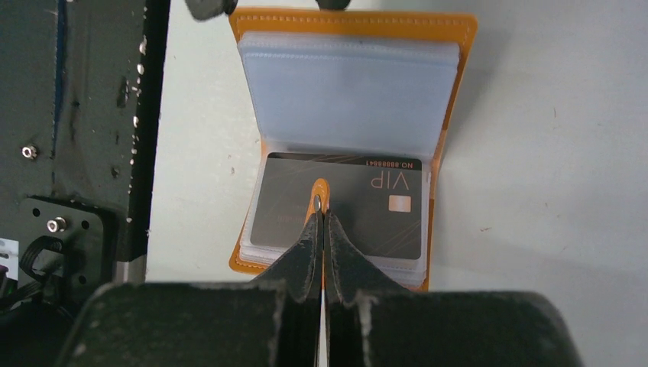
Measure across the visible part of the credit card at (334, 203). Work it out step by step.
True span ≈ 8.4 cm
Endpoints: (258, 197), (421, 210)
Apparent span = √((421 - 258)² + (210 - 197)²) = 164 px
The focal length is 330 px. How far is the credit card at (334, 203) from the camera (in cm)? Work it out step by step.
Depth = focal length · true span / apparent span = 330 · 8.4 / 164 = 16.9 cm
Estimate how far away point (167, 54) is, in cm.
20.5
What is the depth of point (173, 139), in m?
0.212
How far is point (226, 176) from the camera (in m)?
0.209
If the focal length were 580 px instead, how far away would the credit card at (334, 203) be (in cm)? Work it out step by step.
Depth = focal length · true span / apparent span = 580 · 8.4 / 164 = 29.7 cm
